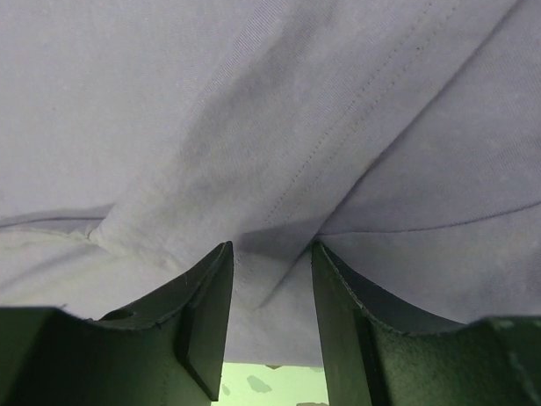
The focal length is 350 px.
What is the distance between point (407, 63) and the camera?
0.116 m

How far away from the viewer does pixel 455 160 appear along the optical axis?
12.0 cm

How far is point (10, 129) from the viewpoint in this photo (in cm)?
20.3

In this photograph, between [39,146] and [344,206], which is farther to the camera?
[39,146]

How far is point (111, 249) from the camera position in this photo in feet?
0.637

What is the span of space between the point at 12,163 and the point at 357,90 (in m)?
0.209

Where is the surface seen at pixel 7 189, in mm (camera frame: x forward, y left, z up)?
(223, 170, 9)

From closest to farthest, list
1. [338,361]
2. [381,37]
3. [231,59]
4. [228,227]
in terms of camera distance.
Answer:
[338,361] → [381,37] → [231,59] → [228,227]

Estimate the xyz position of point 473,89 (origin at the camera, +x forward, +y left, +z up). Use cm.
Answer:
(11.2, -6.6, 3.7)

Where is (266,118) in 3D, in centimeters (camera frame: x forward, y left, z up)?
(14.4, 0.2, 3.5)

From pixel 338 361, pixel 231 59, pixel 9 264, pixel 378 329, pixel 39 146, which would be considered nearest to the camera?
pixel 378 329

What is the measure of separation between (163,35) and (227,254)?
0.096 meters

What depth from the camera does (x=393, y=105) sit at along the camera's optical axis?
0.400 feet

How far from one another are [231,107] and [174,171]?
1.69 inches

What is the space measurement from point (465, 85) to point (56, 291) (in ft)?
0.881

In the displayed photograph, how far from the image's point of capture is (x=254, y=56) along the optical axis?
0.442ft

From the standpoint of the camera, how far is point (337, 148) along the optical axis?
0.136 meters

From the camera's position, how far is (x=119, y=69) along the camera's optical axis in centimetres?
16.1

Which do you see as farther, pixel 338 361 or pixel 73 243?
pixel 73 243

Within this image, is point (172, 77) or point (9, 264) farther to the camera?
point (9, 264)

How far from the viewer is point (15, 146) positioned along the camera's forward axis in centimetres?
20.6

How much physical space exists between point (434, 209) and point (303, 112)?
0.063m

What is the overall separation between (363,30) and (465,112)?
0.146ft
